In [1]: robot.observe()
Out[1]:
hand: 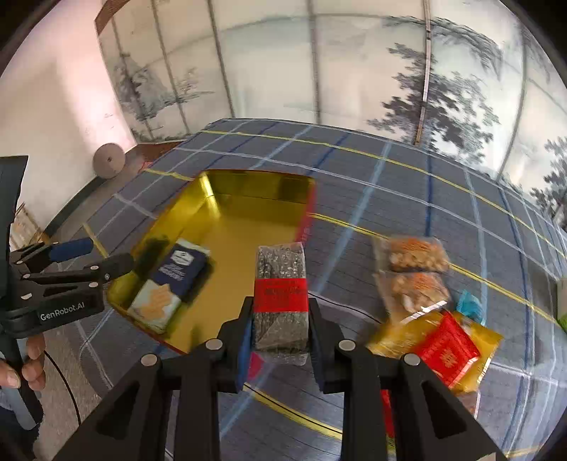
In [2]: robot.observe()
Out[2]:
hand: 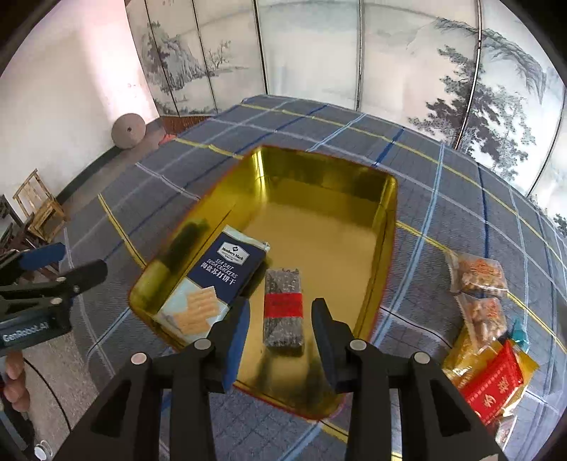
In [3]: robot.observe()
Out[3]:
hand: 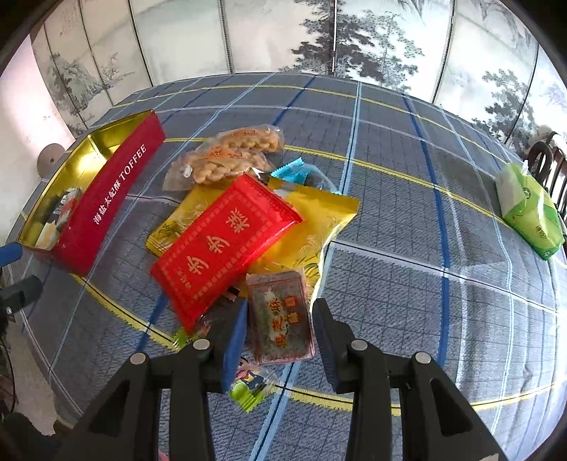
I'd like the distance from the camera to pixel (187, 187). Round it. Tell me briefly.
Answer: Somewhere near 16 cm.
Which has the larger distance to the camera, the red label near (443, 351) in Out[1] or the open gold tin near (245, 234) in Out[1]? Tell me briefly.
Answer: Looks like the open gold tin.
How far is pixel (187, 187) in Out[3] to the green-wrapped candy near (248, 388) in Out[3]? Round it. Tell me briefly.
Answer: roughly 15 cm
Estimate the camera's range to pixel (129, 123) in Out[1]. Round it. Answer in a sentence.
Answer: Pixel (129, 123) in Out[1] sits about 153 cm away.
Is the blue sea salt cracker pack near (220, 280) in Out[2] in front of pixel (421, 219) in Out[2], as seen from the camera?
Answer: yes
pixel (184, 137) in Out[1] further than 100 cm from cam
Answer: yes
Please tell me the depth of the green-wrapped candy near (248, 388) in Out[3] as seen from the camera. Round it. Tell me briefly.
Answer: About 10 cm from the camera.
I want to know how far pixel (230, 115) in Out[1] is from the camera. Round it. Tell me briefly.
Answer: Approximately 110 cm.
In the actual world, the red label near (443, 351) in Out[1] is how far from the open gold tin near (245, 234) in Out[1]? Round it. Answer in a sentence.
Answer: They're about 26 cm apart.
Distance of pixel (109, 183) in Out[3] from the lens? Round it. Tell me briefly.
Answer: Somewhere near 17 cm.
